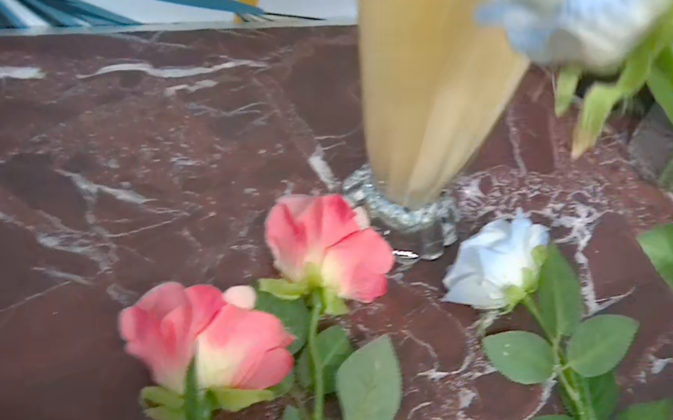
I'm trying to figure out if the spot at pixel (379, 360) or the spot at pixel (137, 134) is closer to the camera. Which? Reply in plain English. Comparing the spot at pixel (379, 360) and the spot at pixel (137, 134), the smaller distance from the camera belongs to the spot at pixel (379, 360).
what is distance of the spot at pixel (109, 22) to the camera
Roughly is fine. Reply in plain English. Measured from the camera, the spot at pixel (109, 22) is 542 mm away.
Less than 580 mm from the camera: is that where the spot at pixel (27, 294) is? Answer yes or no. yes
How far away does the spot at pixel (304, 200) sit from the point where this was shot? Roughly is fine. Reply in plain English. The spot at pixel (304, 200) has a depth from the camera of 359 mm.
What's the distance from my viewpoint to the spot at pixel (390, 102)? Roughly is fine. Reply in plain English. Measured from the camera, the spot at pixel (390, 102) is 308 mm away.
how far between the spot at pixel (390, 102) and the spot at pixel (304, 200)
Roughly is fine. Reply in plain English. From the spot at pixel (390, 102) to the spot at pixel (304, 200) it is 87 mm.
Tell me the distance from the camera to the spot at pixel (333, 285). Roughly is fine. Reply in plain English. The picture puts the spot at pixel (333, 285) at a depth of 347 mm.
